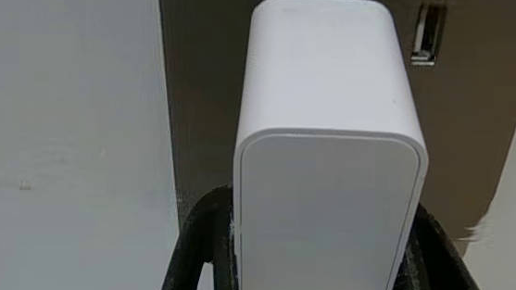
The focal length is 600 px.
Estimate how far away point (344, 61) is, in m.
0.10
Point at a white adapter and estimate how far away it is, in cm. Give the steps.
Pixel: (333, 160)
Opposite edges: (233, 175), (423, 175)
Size in pixels = 423 − 233 = 190 px
Real size ≈ 2.9 cm
Depth = focal length × real size ÷ size in pixels = 600 × 2.9 ÷ 190 = 9.2 cm
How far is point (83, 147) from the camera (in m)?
0.17
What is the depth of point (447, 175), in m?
0.16
